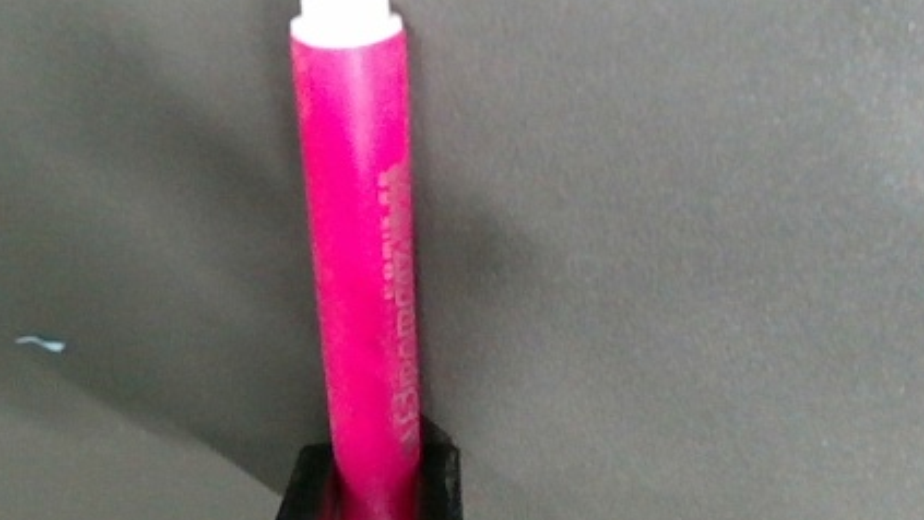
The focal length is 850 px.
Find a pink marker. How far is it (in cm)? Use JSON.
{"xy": [348, 38], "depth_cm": 10.7}
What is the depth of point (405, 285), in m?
0.13
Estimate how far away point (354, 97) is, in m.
0.11
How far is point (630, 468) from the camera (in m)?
0.15
